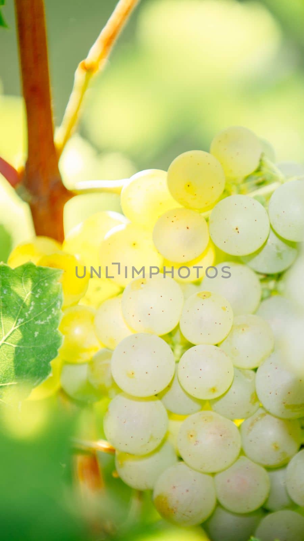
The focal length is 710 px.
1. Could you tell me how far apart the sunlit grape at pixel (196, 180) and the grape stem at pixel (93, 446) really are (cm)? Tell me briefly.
Best guess: 6.8 centimetres.
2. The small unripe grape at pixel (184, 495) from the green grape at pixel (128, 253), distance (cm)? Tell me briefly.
approx 5.7 centimetres
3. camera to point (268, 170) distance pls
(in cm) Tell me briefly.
Roughly 17.0 centimetres from the viewpoint.
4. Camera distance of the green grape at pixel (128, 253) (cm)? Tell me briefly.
Estimated at 16.8 centimetres.
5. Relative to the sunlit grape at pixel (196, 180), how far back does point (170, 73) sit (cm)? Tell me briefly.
The gap is 6.1 centimetres.
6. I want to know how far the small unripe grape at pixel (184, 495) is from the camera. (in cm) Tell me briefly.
Depth: 16.1 centimetres.
